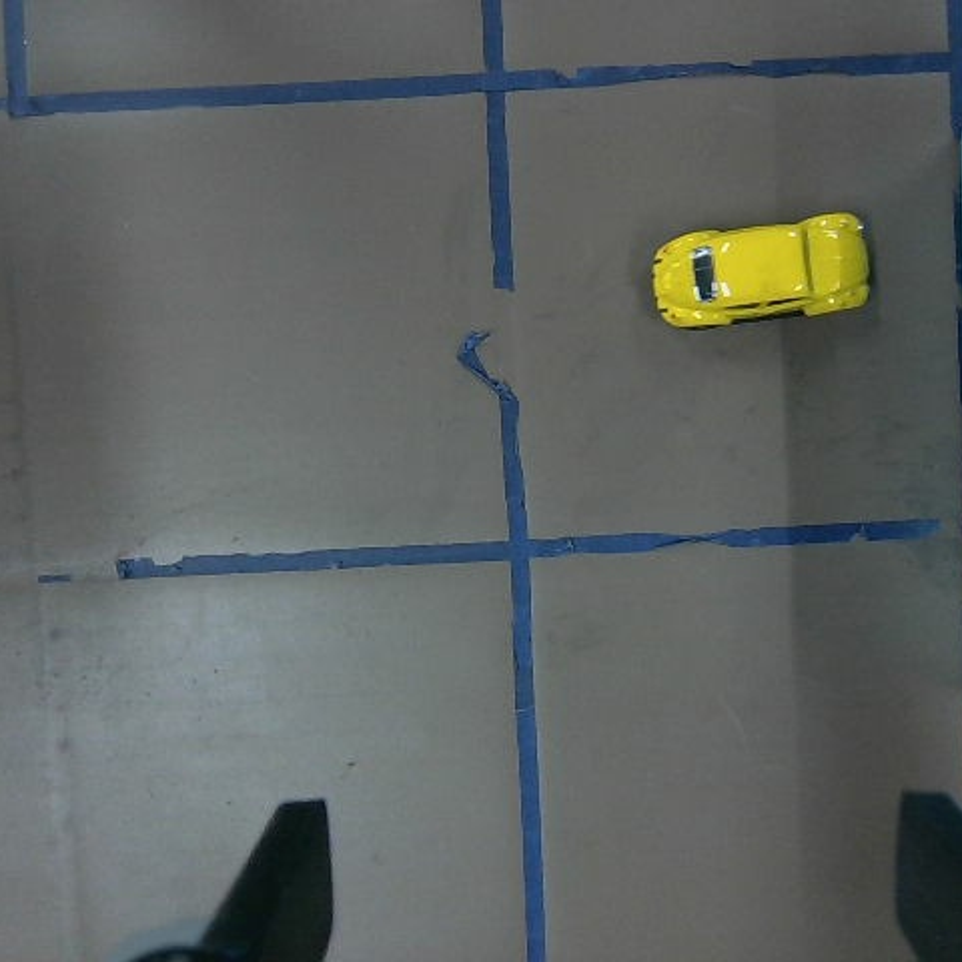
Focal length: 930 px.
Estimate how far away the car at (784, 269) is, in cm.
44.6
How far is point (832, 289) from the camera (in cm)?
44.8
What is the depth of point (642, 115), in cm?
47.4
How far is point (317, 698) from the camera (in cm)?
49.1
